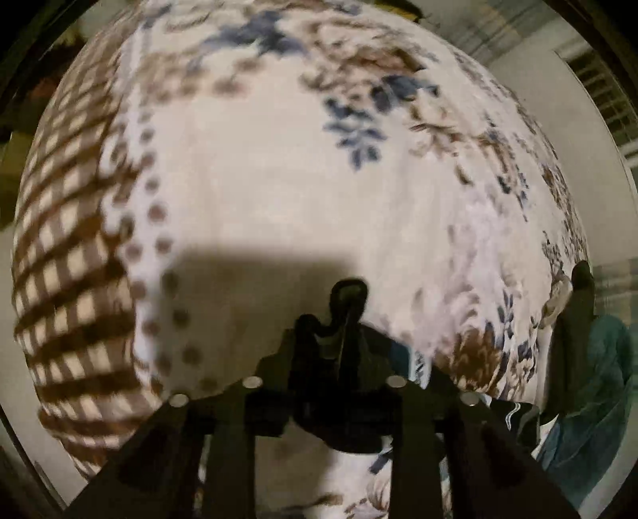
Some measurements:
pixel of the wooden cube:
Not in frame
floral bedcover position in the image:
[278, 180]
